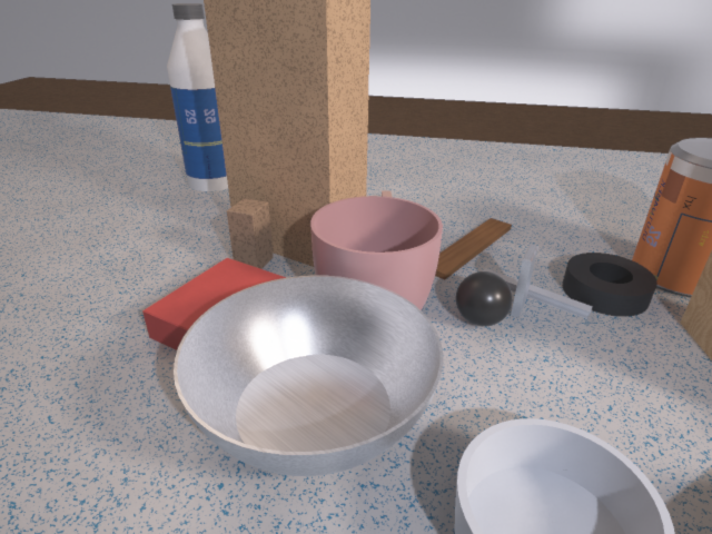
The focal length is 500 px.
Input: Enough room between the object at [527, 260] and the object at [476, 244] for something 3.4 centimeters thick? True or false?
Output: True
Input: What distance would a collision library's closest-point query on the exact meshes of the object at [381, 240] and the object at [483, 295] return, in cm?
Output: 1.8 centimeters
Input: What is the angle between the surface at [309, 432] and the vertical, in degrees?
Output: 90°
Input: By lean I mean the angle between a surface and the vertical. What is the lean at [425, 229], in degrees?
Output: 2°
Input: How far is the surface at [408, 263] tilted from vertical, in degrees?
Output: 1°
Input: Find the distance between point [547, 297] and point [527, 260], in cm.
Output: 5.6 centimeters
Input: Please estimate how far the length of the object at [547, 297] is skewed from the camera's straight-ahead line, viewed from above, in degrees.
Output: 52°
